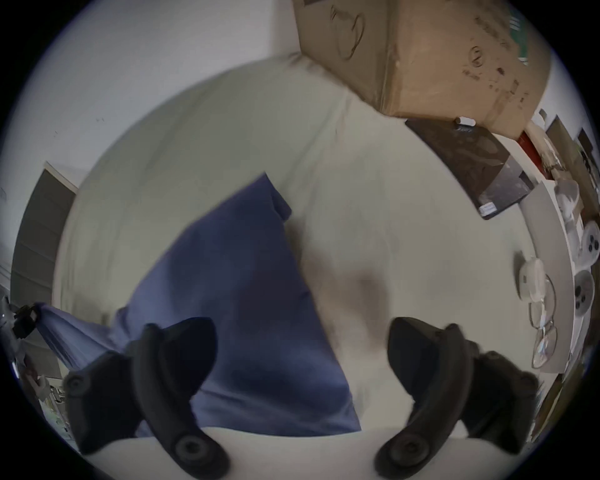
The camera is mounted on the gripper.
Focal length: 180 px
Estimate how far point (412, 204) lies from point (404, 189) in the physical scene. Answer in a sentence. My estimate is 16 millimeters.
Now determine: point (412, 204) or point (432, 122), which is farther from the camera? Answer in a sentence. Point (432, 122) is farther.
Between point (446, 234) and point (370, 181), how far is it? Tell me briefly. Around 80 millimeters, point to point.
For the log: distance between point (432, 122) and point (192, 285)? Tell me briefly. Around 348 millimeters, point to point.
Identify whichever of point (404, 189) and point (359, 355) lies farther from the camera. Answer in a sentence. That's point (404, 189).
